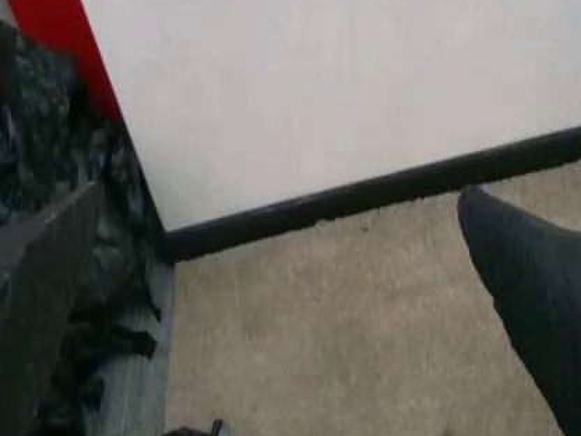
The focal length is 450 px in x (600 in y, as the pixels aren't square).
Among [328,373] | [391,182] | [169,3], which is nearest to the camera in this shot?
[169,3]

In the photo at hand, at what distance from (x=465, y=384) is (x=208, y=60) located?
468 millimetres

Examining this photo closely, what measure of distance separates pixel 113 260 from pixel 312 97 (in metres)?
0.342

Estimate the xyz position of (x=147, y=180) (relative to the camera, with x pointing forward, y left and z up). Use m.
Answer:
(0.703, 0.228, 0.045)

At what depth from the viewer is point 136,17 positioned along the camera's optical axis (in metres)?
0.558

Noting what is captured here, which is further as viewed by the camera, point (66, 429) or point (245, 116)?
point (245, 116)

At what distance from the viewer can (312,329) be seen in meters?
0.693

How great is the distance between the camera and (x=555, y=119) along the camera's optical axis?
0.740 m

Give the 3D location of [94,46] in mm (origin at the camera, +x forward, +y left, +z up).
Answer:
(678, 308, 202)

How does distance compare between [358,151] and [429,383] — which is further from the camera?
[358,151]

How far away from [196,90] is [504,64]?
443 mm

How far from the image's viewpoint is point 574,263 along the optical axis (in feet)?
0.308

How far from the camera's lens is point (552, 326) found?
0.096 meters

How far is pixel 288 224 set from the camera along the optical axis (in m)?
0.786

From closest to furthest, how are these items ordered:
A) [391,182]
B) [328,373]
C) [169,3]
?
1. [169,3]
2. [328,373]
3. [391,182]

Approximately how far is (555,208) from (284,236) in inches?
16.69

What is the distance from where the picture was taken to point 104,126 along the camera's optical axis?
681 millimetres

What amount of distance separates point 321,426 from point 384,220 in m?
0.289

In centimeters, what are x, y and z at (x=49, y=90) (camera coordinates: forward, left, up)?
(62.2, 35.0, 14.0)

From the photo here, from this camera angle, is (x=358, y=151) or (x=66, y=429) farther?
(x=358, y=151)

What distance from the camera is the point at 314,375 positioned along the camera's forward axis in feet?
2.140

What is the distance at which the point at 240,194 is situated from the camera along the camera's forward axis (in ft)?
2.445

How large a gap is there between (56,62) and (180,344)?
377mm
